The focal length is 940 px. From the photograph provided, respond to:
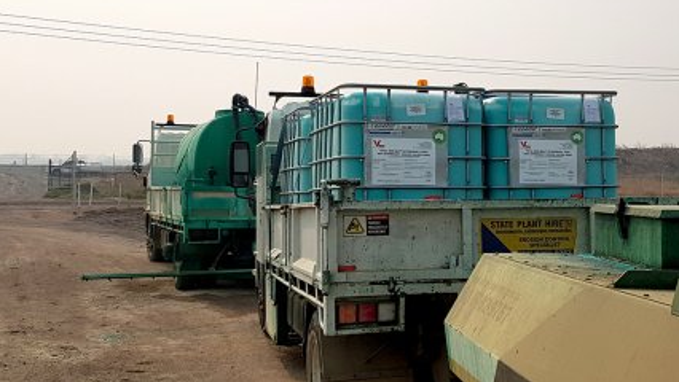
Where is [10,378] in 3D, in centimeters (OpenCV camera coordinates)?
(-323, 184, 972)

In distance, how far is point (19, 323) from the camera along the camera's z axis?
1306cm

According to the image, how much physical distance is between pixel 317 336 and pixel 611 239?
2856mm

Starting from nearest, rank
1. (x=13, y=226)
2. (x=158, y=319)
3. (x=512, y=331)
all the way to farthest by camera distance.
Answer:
(x=512, y=331)
(x=158, y=319)
(x=13, y=226)

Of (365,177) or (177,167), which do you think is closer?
(365,177)

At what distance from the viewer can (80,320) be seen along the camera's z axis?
13.5 metres

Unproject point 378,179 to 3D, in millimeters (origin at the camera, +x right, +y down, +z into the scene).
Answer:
(311, -95, 7416)

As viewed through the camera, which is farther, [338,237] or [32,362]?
[32,362]

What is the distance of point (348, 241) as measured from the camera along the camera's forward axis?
6710 millimetres

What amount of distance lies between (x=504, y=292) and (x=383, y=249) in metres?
2.78

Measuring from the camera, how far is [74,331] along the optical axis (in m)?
12.5

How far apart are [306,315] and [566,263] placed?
153 inches

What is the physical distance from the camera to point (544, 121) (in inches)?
309

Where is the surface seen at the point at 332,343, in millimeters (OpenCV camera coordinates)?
(-45, 1099, 6873)

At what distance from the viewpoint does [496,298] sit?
412 cm

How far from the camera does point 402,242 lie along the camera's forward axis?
22.4 feet

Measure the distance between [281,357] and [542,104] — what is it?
4522 millimetres

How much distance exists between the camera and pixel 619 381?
2538mm

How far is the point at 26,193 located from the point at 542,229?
6155 cm

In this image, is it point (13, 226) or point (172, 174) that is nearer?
point (172, 174)

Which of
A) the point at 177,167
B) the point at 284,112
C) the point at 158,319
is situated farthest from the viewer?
the point at 177,167

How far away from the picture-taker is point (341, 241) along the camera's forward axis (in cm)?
669

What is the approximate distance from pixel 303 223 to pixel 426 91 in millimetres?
1465
